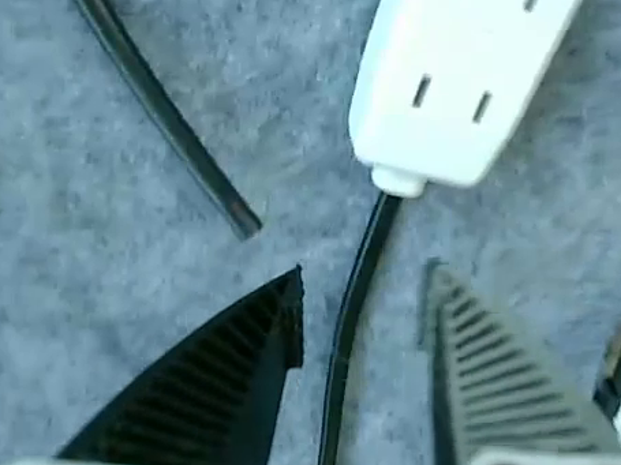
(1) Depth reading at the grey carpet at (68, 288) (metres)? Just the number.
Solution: 0.146
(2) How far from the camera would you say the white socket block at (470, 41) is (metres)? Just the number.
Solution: 0.098
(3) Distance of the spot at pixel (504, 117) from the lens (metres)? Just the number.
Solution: 0.106
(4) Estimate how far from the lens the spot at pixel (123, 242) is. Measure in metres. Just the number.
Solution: 0.140
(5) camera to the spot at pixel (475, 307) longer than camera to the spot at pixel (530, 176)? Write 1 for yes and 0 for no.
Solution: 0
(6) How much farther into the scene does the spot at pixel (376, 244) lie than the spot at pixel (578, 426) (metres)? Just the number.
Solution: 0.055
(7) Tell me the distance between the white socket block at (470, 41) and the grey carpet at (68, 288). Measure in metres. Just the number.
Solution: 0.104
